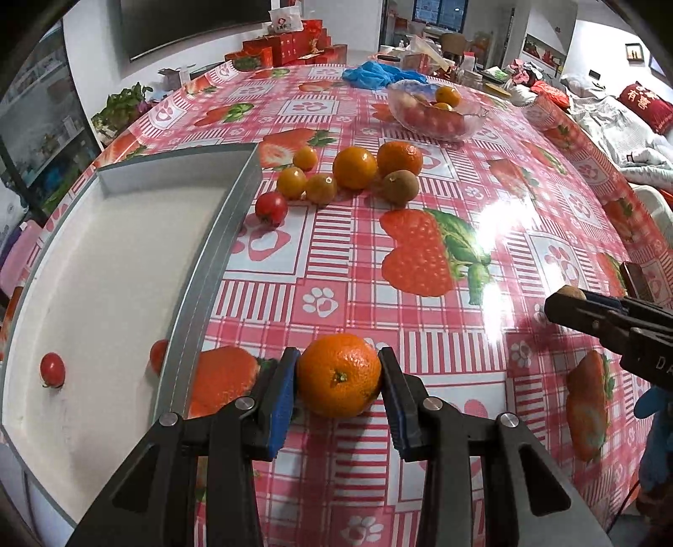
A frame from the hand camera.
**If the items were listed from top to bottom as they appear in the image, would the tomato at (x=272, y=205) come after the orange at (x=340, y=367)?**
No

**If the two were slid sideways, each keeping its distance from the camera, until they overlapped in the picture, which of the orange at (x=340, y=367) or the tomato at (x=272, y=205) would be partly hidden?**
The tomato

